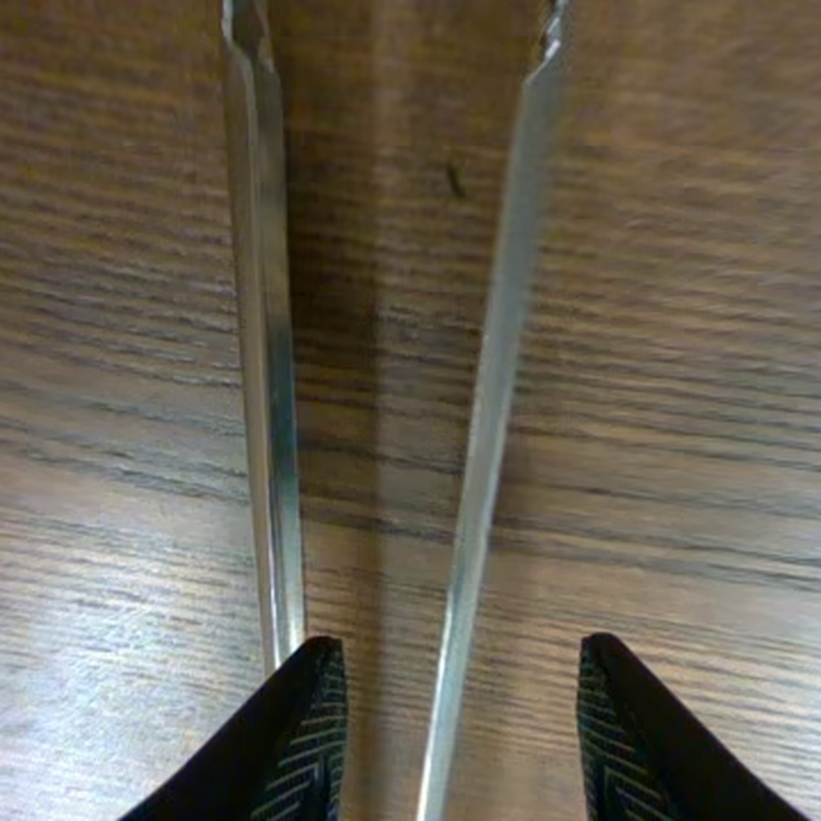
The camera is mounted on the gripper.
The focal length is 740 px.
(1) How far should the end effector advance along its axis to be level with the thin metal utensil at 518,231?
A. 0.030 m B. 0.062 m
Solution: A
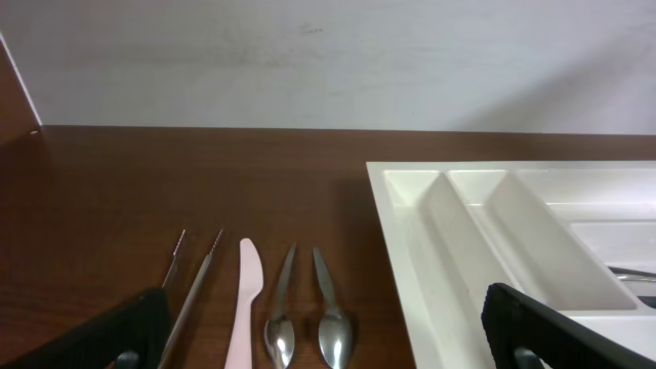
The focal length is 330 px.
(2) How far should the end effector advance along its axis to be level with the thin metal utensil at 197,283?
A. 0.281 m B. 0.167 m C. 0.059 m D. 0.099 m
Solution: B
